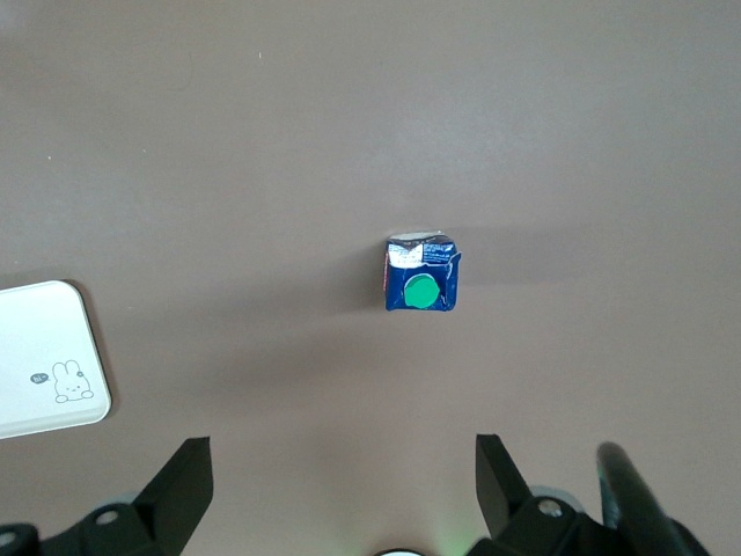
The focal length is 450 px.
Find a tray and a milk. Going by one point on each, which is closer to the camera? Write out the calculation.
Tray: at (48, 360), depth ~ 65.5 cm
Milk: at (420, 278), depth ~ 42.3 cm
Compare the depths: 42.3 < 65.5
Answer: milk
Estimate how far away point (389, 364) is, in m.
0.645
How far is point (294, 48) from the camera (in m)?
0.579
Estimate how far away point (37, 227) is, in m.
0.631
